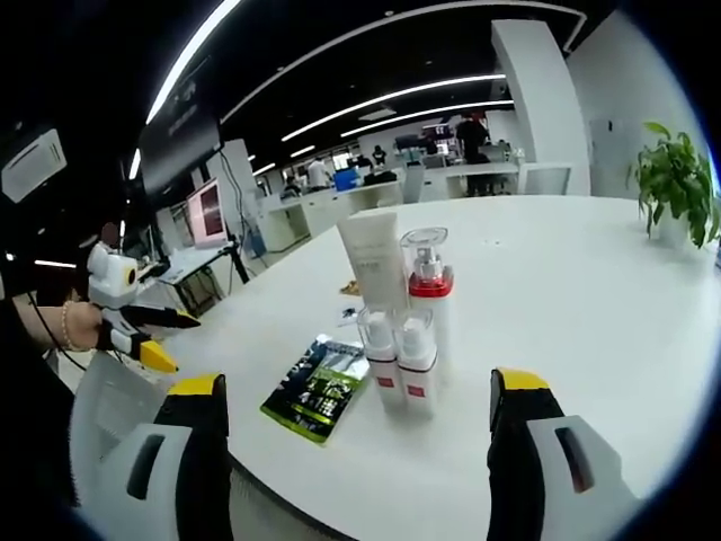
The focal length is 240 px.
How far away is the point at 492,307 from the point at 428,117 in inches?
218.63

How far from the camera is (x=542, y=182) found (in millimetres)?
878

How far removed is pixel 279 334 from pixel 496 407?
0.402 meters

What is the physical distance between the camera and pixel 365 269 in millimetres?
225

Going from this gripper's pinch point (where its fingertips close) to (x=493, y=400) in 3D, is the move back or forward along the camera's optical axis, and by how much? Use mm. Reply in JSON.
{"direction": "back", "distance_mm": 48}

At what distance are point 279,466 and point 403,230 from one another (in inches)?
28.86

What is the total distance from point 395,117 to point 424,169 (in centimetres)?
362.9

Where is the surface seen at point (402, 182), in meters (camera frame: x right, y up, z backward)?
(0.499, 0.981, -2.473)

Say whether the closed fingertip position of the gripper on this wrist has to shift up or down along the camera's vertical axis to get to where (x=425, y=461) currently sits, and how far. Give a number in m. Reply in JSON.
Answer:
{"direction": "down", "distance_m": 0.117}

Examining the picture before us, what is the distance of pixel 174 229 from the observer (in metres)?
3.941

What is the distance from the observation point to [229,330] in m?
0.473

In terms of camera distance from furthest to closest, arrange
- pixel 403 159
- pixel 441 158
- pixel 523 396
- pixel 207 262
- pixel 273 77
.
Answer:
pixel 403 159 > pixel 441 158 > pixel 273 77 > pixel 207 262 > pixel 523 396

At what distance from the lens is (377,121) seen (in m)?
4.747

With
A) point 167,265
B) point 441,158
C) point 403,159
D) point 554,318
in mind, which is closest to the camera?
point 554,318

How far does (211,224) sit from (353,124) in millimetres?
5271

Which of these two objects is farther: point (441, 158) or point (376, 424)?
point (441, 158)

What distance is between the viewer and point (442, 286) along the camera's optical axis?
18.7 cm

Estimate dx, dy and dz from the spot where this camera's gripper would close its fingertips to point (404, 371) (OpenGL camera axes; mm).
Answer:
(27, -25, -50)

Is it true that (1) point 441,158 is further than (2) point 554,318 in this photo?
Yes

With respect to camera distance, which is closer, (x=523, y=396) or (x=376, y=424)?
(x=523, y=396)

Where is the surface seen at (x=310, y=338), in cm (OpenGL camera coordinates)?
(-7.9, -11.4, -38.4)

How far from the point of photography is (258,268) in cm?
338.5

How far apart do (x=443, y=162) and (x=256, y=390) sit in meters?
4.084

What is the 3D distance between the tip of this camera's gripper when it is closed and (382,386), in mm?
97

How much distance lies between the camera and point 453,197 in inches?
91.12

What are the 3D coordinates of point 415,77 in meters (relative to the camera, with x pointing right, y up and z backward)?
(1.096, 3.682, -3.322)

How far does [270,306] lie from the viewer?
533mm
